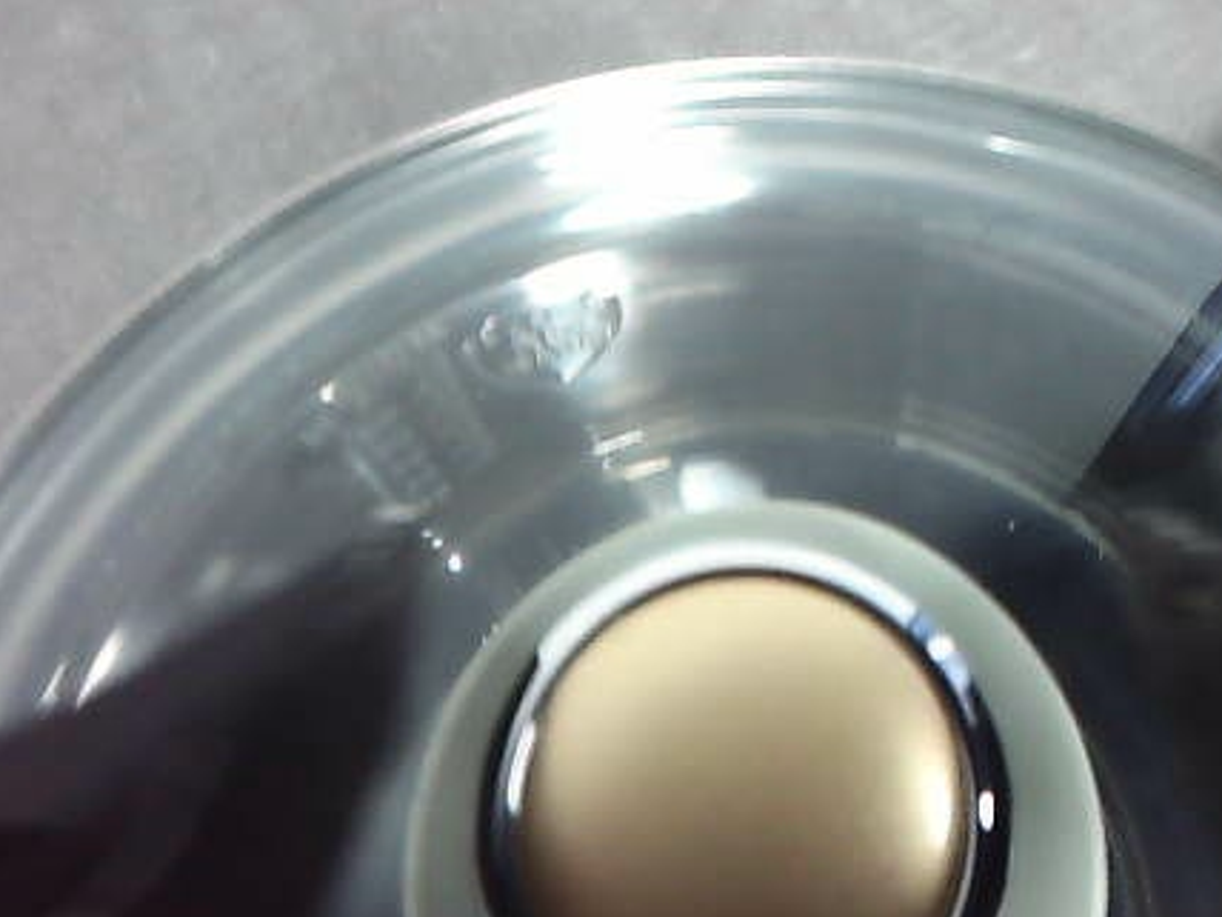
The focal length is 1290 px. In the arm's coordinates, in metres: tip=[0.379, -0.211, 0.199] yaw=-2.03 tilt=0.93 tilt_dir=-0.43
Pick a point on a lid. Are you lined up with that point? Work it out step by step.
Lid: at (912, 412)
Going straight down, the gripper lands at: (783, 549)
Error right in the picture ≈ 0.019 m
Error up in the picture ≈ 0.044 m
Picture right, in the arm's axes = (cos(yaw), sin(yaw)) = (cos(-2.03), sin(-2.03)) = (-0.443, -0.896)
Picture up, in the arm's axes = (-sin(yaw), cos(yaw)) = (0.896, -0.443)
Move = error right * picture right + error up * picture up = 0.019 * (-0.443, -0.896) + 0.044 * (0.896, -0.443) = (0.031, -0.037) m
Goal = tip + move = (0.379, -0.211) + (0.031, -0.037) = (0.410, -0.248) m
Length of the move = sqrt(0.031^2 + (-0.037)^2) = 0.048 m
Lined up (within 0.02 m)? 0.048 >= 0.02, so no
